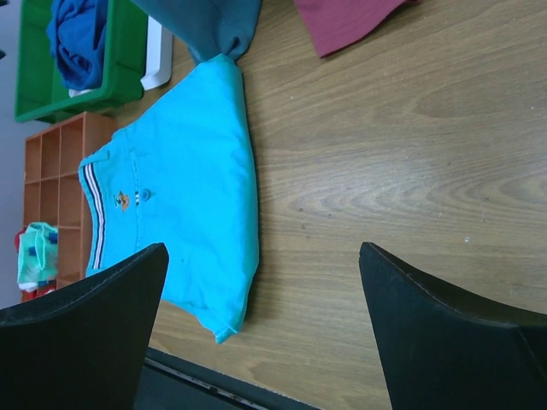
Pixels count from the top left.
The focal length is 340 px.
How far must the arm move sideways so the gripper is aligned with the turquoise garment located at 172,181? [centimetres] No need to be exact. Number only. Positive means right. -12
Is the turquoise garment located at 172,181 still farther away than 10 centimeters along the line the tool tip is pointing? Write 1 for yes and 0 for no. 1
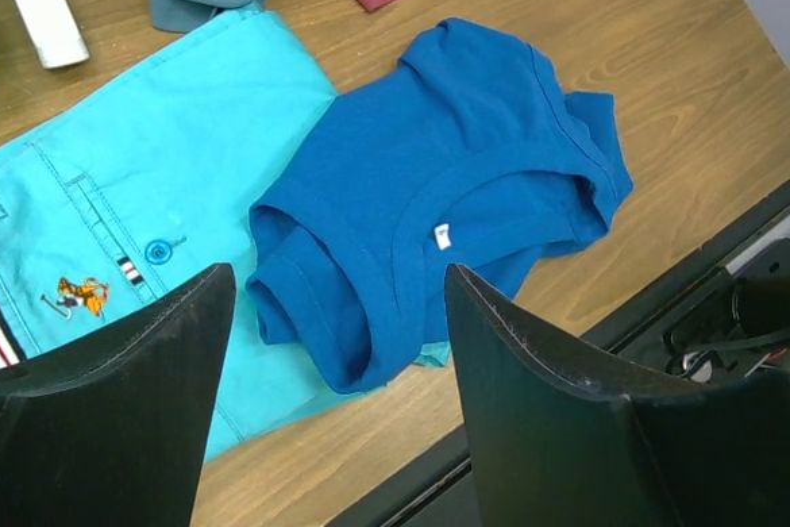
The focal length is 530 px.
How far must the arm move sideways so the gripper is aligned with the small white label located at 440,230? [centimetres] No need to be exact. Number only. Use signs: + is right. +6
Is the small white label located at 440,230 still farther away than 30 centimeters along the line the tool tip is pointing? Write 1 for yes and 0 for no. 0
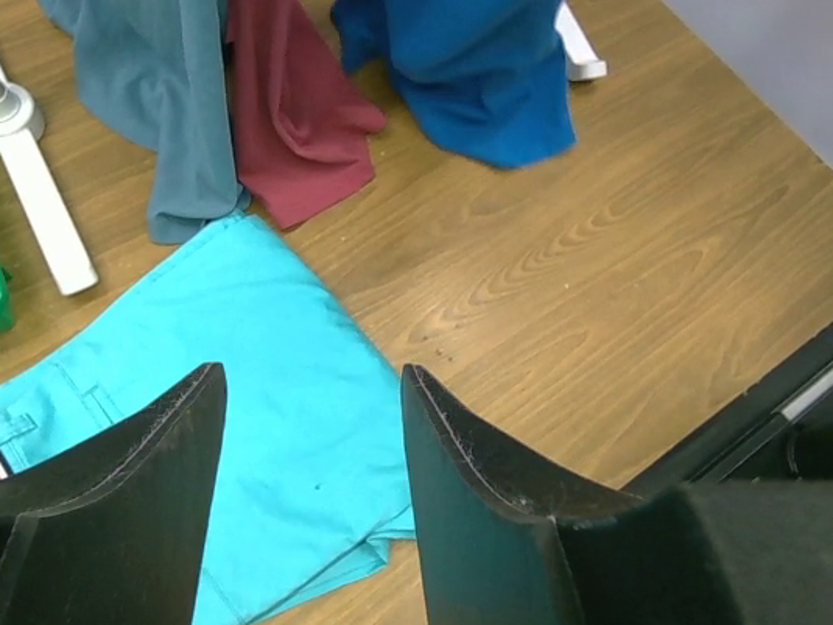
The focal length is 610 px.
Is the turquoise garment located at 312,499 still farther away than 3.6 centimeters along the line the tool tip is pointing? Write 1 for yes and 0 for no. 1
